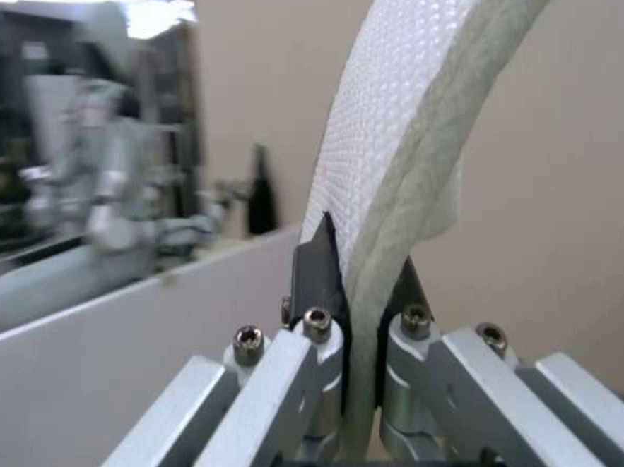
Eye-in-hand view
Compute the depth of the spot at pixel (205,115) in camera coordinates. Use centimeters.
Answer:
Roughly 209.8 centimeters from the viewpoint.
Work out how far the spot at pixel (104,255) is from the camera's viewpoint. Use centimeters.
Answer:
Somewhere near 101.5 centimeters.
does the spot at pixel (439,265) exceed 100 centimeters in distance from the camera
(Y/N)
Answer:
Y.
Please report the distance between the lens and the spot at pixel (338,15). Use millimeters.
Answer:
1385 millimeters, roughly.
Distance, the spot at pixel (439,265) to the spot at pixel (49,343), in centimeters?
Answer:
They're about 117.7 centimeters apart.
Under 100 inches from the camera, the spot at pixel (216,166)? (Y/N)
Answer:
Y.
